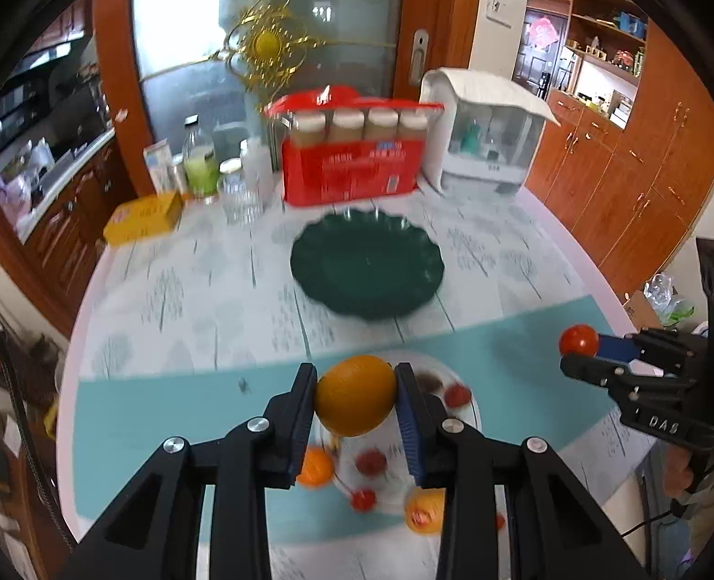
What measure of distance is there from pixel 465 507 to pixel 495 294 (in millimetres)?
453

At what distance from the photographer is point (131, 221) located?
17.81 inches

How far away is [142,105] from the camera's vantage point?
15.94 inches

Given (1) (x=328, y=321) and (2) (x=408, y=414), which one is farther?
(1) (x=328, y=321)

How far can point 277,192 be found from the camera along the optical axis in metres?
0.588

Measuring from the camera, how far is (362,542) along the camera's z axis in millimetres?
216

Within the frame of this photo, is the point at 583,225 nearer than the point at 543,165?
Yes

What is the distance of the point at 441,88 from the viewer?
466 millimetres

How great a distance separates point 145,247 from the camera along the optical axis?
46.5cm

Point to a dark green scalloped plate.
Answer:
(367, 270)

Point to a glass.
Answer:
(239, 200)

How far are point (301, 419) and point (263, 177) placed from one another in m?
0.565

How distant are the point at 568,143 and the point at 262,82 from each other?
81.27 inches

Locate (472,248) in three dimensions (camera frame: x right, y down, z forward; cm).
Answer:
(22.0, -8.0, 51.1)

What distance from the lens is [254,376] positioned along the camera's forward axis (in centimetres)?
33.3

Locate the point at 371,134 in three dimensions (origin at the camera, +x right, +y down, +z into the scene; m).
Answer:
(0.028, -0.281, 0.460)

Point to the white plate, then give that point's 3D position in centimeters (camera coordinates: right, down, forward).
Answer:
[473,405], at (15.2, 14.8, 32.5)

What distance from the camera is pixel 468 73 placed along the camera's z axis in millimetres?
414

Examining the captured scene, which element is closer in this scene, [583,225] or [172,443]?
[172,443]

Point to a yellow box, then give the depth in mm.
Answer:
(143, 215), 462 mm

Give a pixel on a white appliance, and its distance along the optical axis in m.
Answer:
[484,135], 0.507 m

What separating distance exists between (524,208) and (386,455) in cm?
67.3
